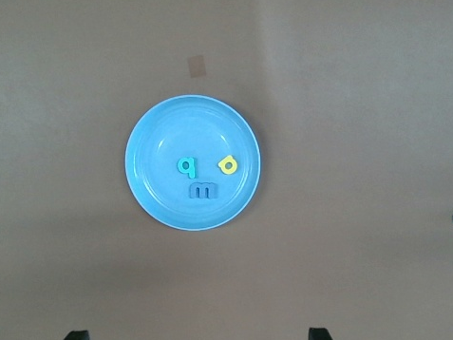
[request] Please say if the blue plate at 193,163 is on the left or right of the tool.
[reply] Left.
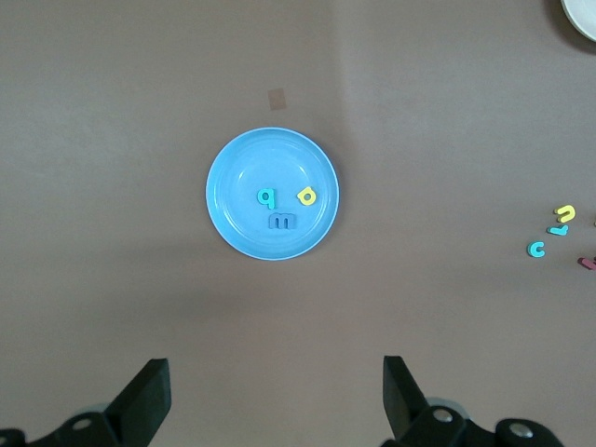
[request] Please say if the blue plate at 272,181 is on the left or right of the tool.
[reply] Left.
